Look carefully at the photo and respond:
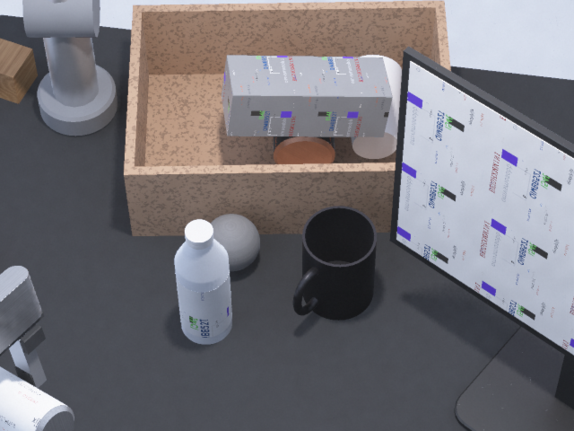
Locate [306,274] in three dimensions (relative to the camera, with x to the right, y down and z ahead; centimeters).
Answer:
(2.1, 6.5, 186.5)

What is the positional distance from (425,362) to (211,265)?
27.8 cm

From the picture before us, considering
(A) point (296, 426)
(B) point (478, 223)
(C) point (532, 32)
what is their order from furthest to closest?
(C) point (532, 32) → (A) point (296, 426) → (B) point (478, 223)

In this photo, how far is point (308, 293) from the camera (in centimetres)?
193.0

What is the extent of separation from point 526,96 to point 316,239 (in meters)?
0.379

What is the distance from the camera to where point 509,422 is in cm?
185.0

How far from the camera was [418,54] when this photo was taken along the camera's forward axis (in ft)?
5.274

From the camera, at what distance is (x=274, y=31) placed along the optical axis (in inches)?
82.43

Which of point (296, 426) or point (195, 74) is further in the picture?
point (195, 74)

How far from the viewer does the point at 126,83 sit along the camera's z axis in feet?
7.059

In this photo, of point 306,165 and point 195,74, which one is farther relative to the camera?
point 195,74

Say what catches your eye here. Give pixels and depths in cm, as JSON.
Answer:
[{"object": "ball", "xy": [237, 240], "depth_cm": 193.3}, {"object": "bottle", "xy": [204, 285], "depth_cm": 182.7}]

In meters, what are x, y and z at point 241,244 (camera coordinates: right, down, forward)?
(-0.052, 0.033, 1.934)

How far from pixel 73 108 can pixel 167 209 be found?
0.686 ft

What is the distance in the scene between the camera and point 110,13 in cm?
326.0

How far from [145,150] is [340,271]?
0.352 meters

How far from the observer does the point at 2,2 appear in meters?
3.280

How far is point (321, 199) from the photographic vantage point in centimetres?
195.9
